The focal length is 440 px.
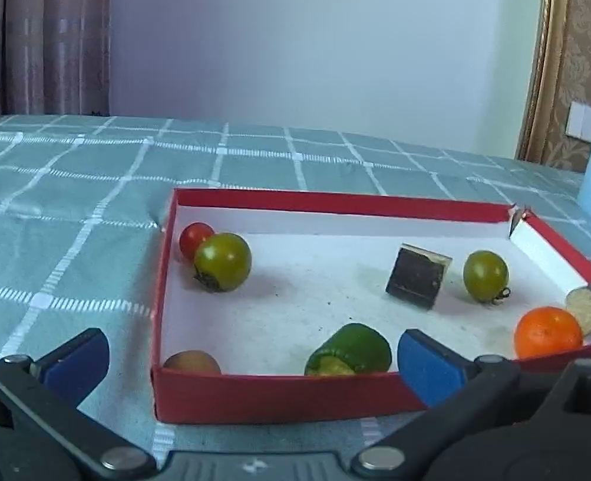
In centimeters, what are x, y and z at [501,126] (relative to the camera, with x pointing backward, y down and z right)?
(-114.3, -32.0, 60.2)

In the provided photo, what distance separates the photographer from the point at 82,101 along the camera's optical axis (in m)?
1.24

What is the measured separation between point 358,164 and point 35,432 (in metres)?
0.53

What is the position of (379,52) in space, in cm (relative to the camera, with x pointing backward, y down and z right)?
(-112.7, -51.6, 24.0)

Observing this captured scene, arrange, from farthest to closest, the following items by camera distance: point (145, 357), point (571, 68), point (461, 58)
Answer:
point (461, 58)
point (571, 68)
point (145, 357)

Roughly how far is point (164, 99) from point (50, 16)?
448mm

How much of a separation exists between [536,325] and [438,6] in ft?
3.57

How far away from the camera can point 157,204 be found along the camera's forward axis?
375 millimetres

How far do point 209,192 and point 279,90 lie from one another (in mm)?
970

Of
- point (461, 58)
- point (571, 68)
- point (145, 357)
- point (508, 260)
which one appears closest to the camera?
point (145, 357)

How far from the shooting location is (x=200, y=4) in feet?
3.71

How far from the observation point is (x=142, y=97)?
1281 millimetres

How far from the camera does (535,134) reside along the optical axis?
1.03 metres

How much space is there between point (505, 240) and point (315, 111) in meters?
0.92

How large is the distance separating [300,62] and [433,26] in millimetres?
396

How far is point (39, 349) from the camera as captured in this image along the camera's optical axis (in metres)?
0.20

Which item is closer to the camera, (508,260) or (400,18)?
(508,260)

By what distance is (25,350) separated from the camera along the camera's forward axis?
193 mm

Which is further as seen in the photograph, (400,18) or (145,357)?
(400,18)

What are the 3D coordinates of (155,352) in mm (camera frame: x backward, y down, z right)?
(-168, 46, -56)

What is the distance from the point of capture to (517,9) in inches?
38.91

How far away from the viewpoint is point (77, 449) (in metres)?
0.06

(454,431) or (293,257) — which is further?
(293,257)
